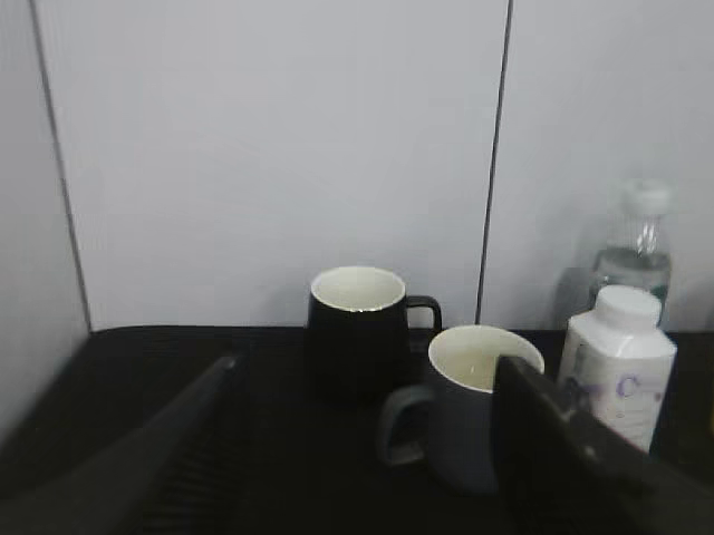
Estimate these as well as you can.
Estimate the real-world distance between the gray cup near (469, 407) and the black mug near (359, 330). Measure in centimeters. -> 11.5 cm
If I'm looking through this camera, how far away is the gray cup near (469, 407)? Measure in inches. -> 13.4 in
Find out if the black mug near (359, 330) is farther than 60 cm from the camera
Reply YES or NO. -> NO
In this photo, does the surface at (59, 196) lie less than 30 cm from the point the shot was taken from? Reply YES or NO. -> NO
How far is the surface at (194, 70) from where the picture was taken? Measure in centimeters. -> 48.6 cm
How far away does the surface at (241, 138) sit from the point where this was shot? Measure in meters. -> 0.505 m
